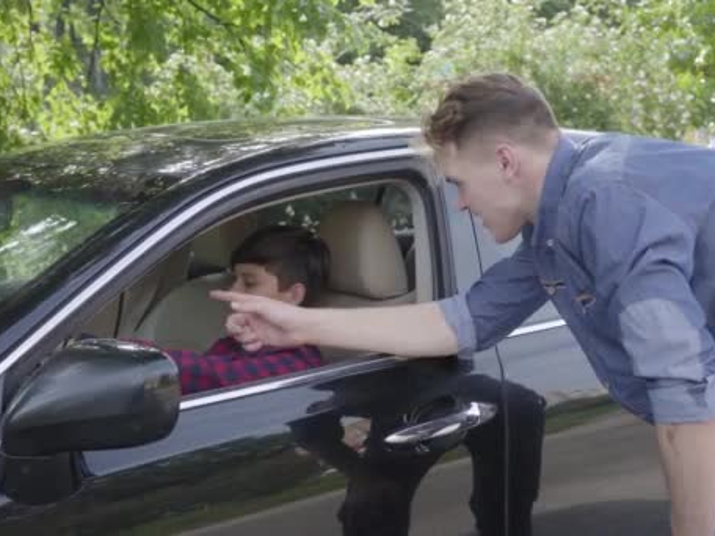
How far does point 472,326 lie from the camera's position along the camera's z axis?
280 centimetres

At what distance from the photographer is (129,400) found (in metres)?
2.21

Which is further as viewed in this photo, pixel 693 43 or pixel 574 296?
pixel 693 43

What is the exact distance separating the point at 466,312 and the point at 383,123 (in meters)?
0.75

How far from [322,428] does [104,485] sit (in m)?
0.52

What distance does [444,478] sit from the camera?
2.80 meters

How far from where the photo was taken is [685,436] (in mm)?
2107

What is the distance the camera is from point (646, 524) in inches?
128

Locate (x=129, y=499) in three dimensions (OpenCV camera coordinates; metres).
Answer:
(-0.43, 0.44, 2.34)

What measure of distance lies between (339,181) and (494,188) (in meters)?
0.63

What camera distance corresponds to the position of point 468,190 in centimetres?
237

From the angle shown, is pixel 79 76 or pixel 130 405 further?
pixel 79 76

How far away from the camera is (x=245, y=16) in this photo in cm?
669

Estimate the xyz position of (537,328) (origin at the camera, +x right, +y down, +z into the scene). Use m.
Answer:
(0.46, 0.16, 3.17)

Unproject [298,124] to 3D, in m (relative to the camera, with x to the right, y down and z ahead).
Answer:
(-0.16, -0.39, 3.32)

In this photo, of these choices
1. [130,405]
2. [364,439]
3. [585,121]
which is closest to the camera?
[130,405]

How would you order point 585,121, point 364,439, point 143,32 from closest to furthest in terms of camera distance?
point 364,439 < point 143,32 < point 585,121

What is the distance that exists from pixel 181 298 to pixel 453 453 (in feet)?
3.59

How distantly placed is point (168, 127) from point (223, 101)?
5.64 metres

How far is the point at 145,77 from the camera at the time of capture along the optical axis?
743 centimetres

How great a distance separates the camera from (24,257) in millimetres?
2841

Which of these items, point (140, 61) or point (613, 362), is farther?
point (140, 61)

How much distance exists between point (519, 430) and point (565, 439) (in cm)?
14
